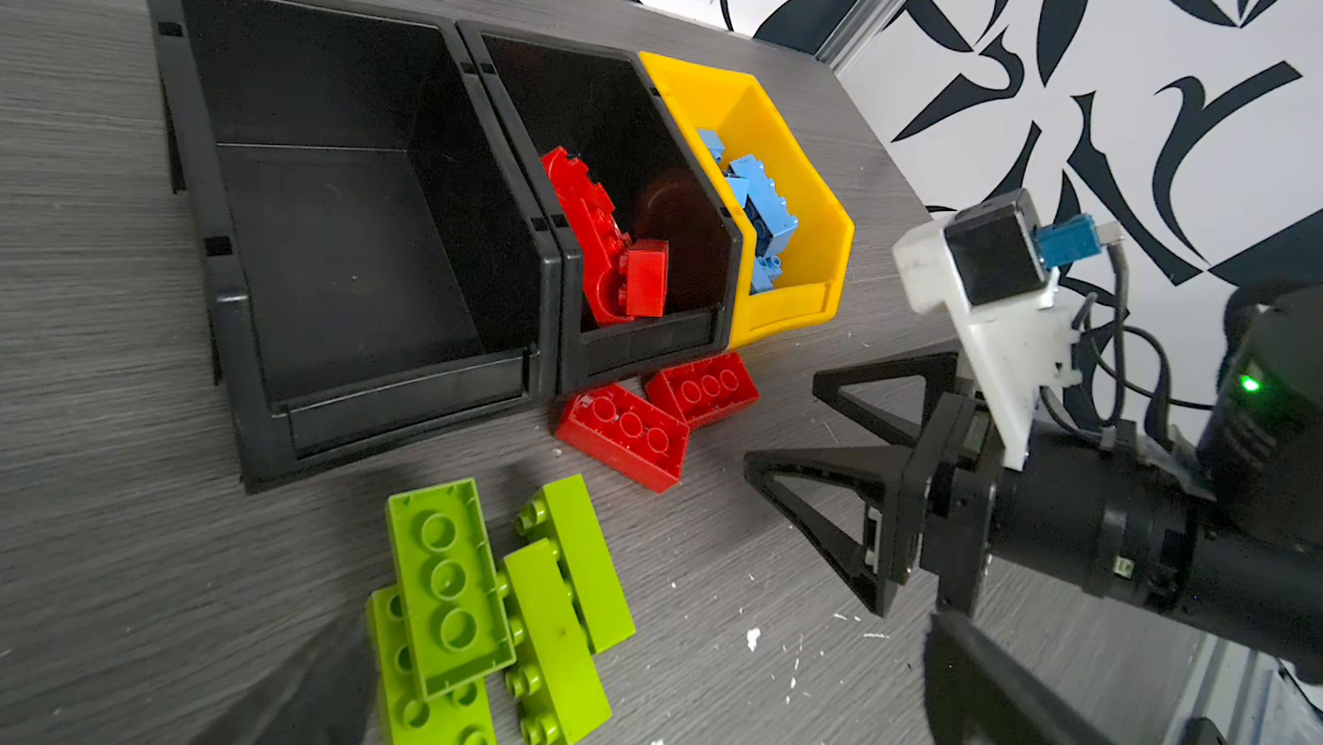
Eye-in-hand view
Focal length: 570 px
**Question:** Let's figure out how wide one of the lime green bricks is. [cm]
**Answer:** 3.5 cm

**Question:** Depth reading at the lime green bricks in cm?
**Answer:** 20.5 cm

